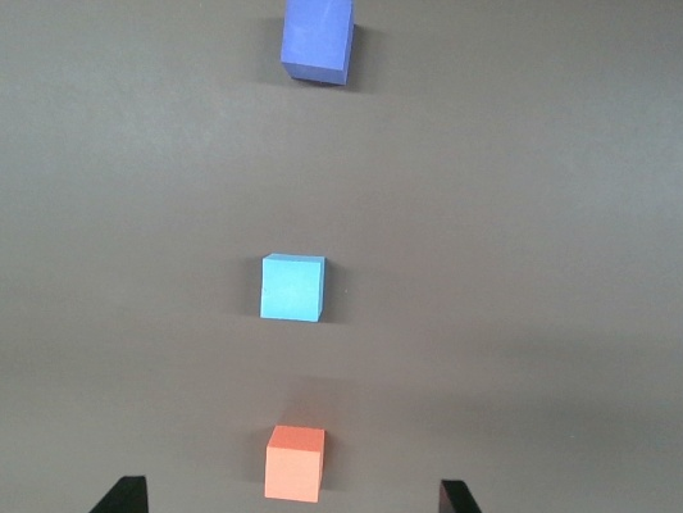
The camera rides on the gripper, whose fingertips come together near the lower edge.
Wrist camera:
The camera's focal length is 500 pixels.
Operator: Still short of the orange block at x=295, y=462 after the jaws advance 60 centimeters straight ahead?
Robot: no
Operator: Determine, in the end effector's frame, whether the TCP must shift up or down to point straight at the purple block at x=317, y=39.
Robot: up
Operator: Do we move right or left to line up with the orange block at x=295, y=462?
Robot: left
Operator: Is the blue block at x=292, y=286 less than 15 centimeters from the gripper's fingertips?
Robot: no
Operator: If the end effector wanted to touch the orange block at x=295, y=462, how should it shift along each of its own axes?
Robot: 1 inch left, 6 inches down and 15 inches forward
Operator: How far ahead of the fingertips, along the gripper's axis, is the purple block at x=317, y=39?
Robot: about 12 inches
